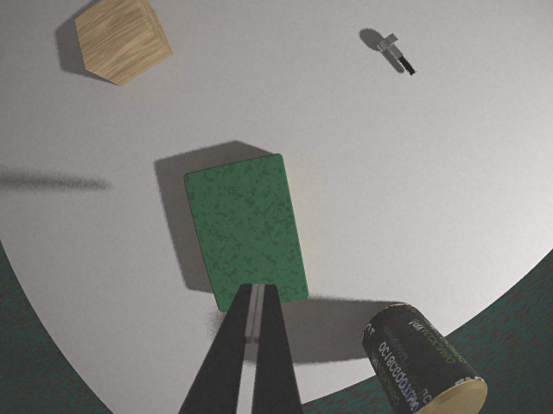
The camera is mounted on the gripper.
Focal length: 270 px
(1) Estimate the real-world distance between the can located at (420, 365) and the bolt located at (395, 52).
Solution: 239 millimeters
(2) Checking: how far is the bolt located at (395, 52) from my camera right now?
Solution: 184 millimeters
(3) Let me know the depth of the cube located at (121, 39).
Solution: 141 millimeters
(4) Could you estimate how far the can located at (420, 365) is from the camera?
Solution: 145 millimeters
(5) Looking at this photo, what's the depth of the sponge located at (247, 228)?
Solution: 188 millimeters
